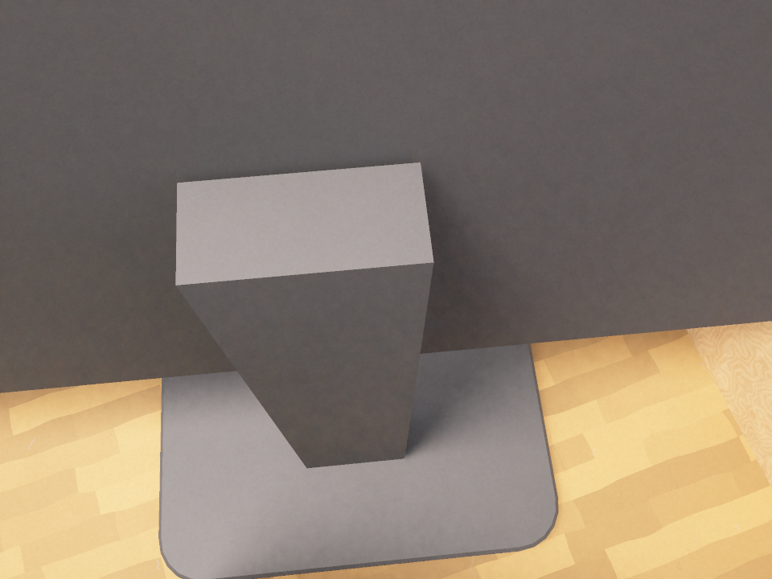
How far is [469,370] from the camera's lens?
16.68 inches

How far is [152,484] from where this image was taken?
0.41 metres

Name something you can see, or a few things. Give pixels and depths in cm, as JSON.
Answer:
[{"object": "monitor", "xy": [329, 245], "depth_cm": 15.6}]

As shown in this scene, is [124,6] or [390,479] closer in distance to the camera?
[124,6]

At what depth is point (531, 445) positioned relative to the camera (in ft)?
1.34

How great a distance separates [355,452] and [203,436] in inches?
3.83

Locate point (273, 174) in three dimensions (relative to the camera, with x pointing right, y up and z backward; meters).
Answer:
(-0.025, 0.026, -0.162)

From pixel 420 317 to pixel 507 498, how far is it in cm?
24.4

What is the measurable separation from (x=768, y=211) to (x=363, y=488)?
262 millimetres

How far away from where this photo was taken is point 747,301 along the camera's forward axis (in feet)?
0.94

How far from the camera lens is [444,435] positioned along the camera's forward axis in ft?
1.34

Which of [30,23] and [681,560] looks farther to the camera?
[681,560]

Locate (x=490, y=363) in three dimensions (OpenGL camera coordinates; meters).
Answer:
(0.062, -0.044, -0.425)

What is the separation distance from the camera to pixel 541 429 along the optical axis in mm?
411

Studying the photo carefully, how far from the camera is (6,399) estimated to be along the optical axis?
0.43 metres

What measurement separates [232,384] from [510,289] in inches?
8.85

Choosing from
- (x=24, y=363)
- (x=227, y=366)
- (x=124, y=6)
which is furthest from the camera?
(x=227, y=366)

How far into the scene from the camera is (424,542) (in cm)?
38.8
